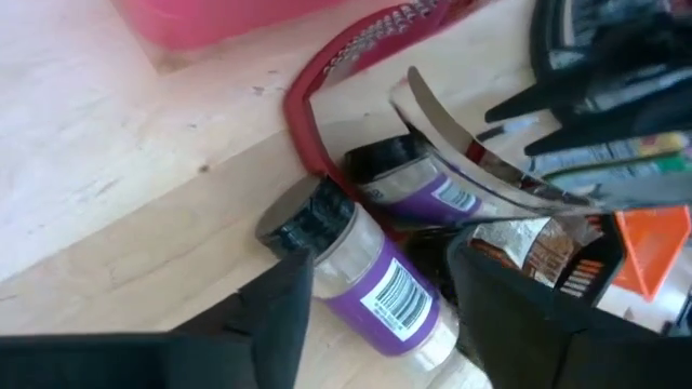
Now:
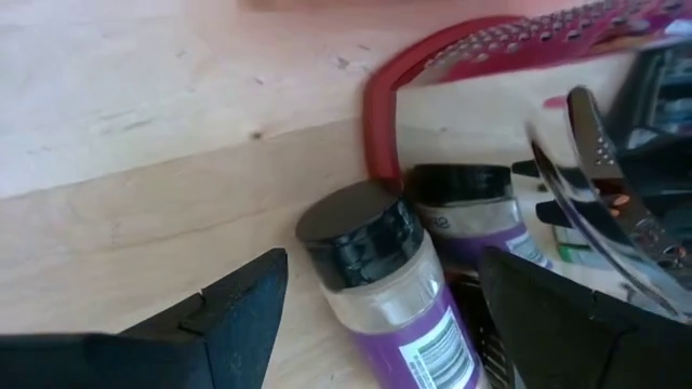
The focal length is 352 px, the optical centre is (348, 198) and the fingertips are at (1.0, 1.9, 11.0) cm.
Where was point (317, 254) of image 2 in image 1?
[273, 246]
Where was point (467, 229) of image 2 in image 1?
[398, 193]
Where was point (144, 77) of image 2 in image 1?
[100, 149]
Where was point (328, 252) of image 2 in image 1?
[280, 241]
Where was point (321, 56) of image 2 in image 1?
[238, 90]
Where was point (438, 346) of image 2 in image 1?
[392, 290]
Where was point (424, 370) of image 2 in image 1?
[387, 312]
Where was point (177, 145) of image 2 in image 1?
[142, 194]
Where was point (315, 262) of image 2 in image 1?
[274, 252]
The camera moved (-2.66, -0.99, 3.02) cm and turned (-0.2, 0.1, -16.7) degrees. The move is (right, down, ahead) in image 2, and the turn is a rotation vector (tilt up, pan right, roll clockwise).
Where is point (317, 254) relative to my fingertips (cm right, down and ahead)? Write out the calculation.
Same point in image 1: (273, 246)
Lens distortion: small
Corrected for the turn = (273, 246) rotated by (0.2, -0.1, 16.7) degrees = (262, 221)
Shift in x = 262 − 317 = -55 px
Pixels from centre = 262 − 348 = -86 px
Depth = (focal length × move right − pixels from centre × move ahead) ÷ shift = (352 × (-2.66) − (-86) × 3.02) ÷ (-55) = (-936.32 − (-259.72)) ÷ (-55) = -676.6 ÷ (-55) = 12.3 cm
Right of the camera = (x − centre x) × depth ÷ focal length = (317 − 348) × 12.3 ÷ 352 = -1.1 cm
Down from the camera = (y − centre y) × depth ÷ focal length = (254 − 198) × 12.3 ÷ 352 = 2.0 cm
Offset = (right, down, depth) − fingertips = (-1.1, 2.0, 12.3) − (1.0, 1.9, 11.0) = (-2.1, 0.1, 1.3) cm
Between the fingers? maybe
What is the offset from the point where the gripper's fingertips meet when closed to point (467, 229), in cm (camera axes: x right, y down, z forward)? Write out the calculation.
Same point in image 1: (398, 193)
Lens distortion: small
Corrected for the turn = (398, 193) rotated by (0.2, -0.1, 16.7) degrees = (397, 206)
Shift in x = 397 − 467 = -70 px
Pixels from centre = 397 − 348 = 49 px
Depth = (focal length × move right − pixels from centre × move ahead) ÷ shift = (352 × (-2.66) − 49 × 3.02) ÷ (-70) = (-936.32 − 147.98) ÷ (-70) = -1084.3 ÷ (-70) = 15.5 cm
Right of the camera = (x − centre x) × depth ÷ focal length = (467 − 348) × 15.5 ÷ 352 = 5.2 cm
Down from the camera = (y − centre y) × depth ÷ focal length = (229 − 198) × 15.5 ÷ 352 = 1.4 cm
Offset = (right, down, depth) − fingertips = (5.2, 1.4, 15.5) − (1.0, 1.9, 11.0) = (4.2, -0.5, 4.5) cm
Between the fingers? no
